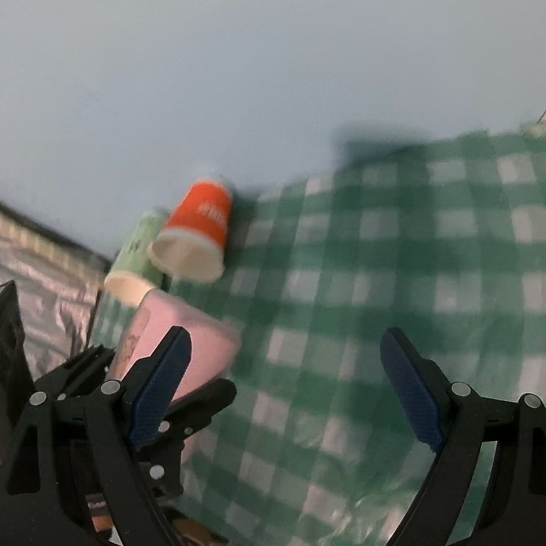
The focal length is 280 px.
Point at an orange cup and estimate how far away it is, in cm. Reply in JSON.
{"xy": [196, 243], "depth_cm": 26.9}
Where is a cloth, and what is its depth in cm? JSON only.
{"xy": [504, 251], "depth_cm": 16.0}
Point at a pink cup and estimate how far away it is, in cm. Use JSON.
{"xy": [216, 341], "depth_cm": 15.9}
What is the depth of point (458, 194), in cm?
20.0
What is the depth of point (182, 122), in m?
0.257
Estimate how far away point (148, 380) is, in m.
0.076
